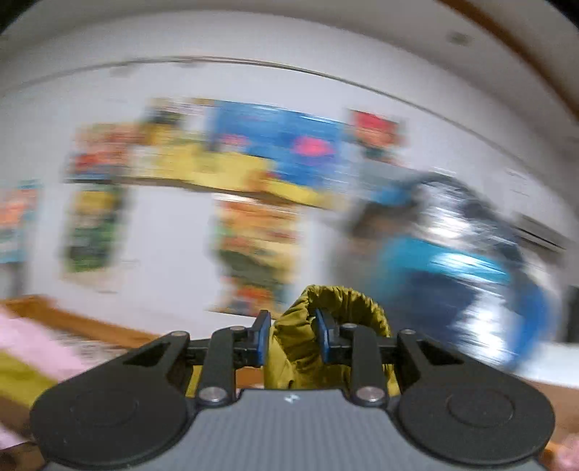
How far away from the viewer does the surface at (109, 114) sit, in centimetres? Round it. The camera is 78 cm from the surface at (109, 114).
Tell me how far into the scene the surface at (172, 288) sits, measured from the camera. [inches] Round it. 30 in or so.
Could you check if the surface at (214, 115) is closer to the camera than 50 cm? no
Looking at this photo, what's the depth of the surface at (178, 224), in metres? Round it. I'd estimate 0.79 m.
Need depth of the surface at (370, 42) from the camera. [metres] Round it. Looks like 1.06 m.
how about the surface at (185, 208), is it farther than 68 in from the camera no
